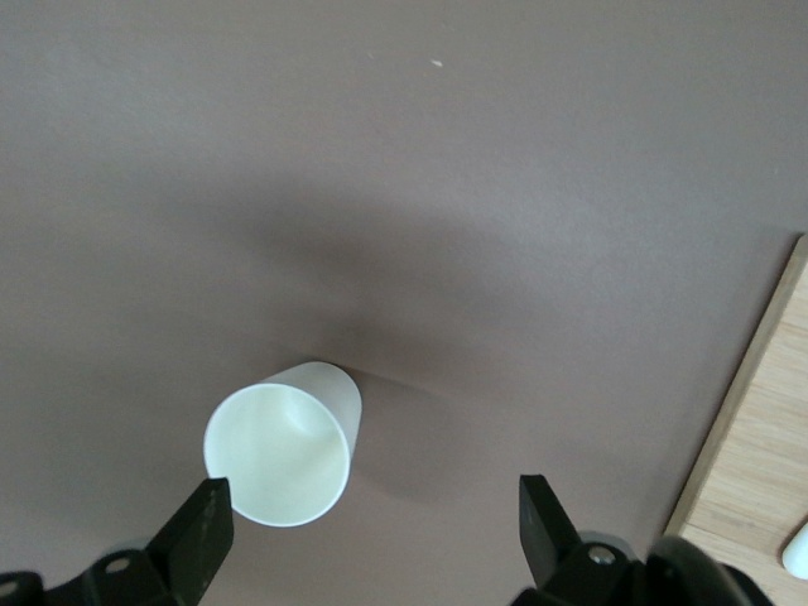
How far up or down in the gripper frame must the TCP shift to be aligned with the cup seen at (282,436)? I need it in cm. The gripper's vertical error to the cup seen at (282,436), expressed in its own frame, is 3.9 cm down.
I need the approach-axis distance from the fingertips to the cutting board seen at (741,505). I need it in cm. Along the gripper's pointing direction, the cutting board seen at (741,505) lies ahead of the fingertips by 11.0 cm.
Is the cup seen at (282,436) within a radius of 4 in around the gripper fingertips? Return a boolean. False
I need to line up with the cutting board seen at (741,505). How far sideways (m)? Measured sideways from the fingers, the position of the cutting board seen at (741,505) is 0.208 m to the right.
